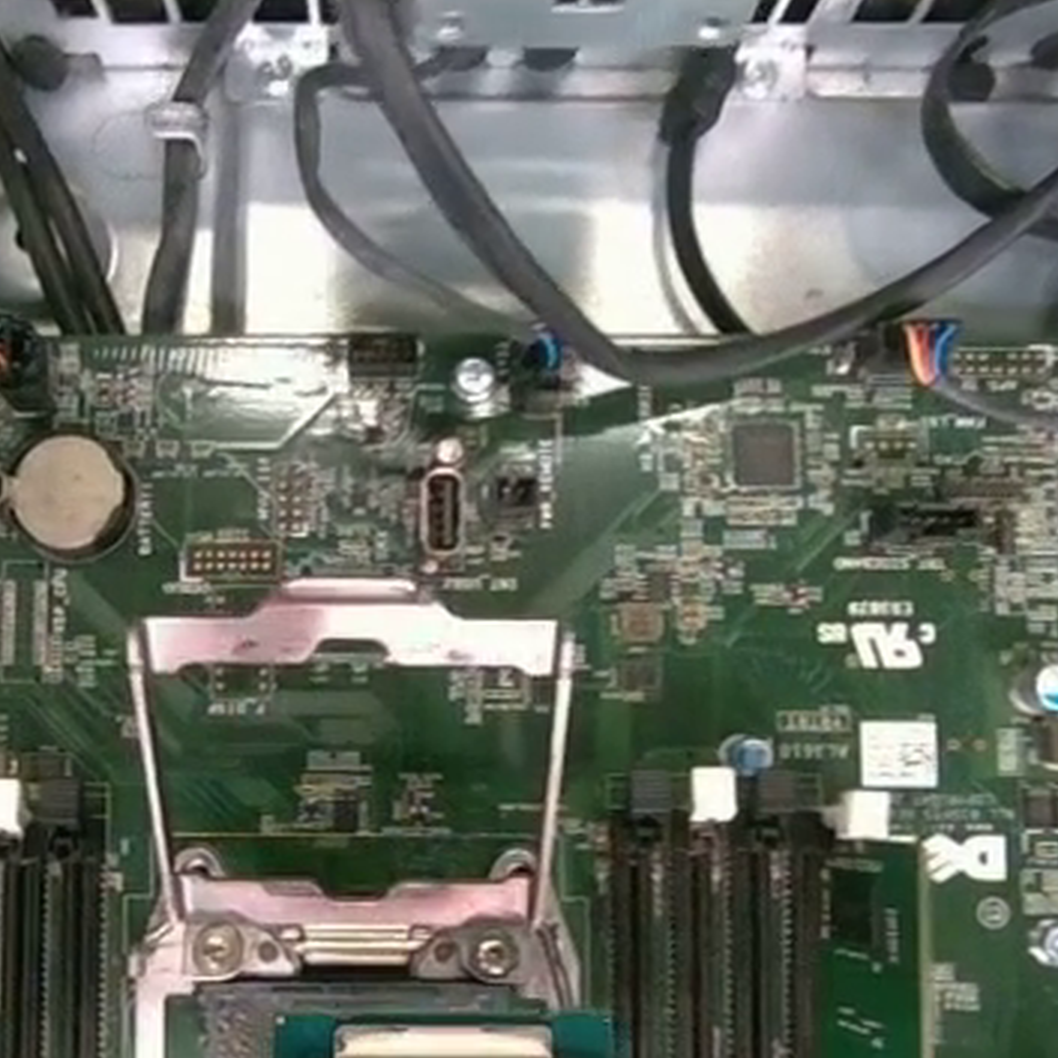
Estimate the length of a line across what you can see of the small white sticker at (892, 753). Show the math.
Real size: about 1.3 cm
Opposite edges: (861, 753), (936, 753)
Apparent size = 936 - 861 = 75 px
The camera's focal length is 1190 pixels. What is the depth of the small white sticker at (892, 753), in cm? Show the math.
Distance = focal length * real size / apparent size = 1190 * 1.3 / 75 = 20.6 cm
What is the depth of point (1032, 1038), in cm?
20.3
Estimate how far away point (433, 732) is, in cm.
20.8
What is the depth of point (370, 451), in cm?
21.1
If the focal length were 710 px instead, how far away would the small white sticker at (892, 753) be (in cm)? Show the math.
Distance = focal length * real size / apparent size = 710 * 1.3 / 75 = 12.3 cm
